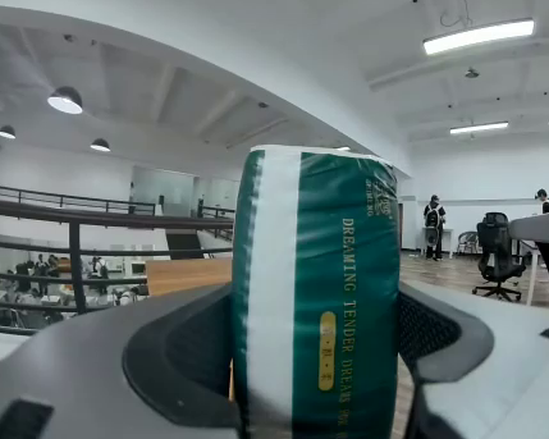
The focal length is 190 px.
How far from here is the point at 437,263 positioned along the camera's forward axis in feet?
10.907

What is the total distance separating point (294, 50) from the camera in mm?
1629

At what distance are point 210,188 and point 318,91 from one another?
5.348 metres

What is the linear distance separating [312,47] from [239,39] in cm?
108.3

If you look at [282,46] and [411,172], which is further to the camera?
[411,172]

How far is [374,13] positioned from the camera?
1383 mm

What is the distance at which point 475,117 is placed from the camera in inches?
94.57

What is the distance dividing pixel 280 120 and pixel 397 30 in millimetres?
3351

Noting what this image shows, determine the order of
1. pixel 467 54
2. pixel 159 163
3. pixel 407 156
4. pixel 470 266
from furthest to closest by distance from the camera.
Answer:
1. pixel 159 163
2. pixel 407 156
3. pixel 470 266
4. pixel 467 54

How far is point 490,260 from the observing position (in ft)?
4.566

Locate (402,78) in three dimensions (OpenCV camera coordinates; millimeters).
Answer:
(2046, -2323, 2212)

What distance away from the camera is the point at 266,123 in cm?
494.7

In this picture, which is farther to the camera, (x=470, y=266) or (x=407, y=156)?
(x=407, y=156)

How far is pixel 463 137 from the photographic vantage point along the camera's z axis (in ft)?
10.197

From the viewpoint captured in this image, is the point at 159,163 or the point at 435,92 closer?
the point at 435,92

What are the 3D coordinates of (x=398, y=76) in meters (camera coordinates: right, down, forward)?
(1.978, -2.365, 2.218)

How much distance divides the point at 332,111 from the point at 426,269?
3.420 metres

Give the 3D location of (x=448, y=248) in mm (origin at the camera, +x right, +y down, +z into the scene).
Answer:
(4186, 899, 3599)

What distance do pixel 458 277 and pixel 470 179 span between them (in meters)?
2.775

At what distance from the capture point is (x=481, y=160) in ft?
9.647

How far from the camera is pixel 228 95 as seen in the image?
3.893m

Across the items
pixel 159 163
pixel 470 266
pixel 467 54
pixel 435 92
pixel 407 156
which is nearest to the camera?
pixel 467 54

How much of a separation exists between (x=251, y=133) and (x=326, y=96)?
3872 mm
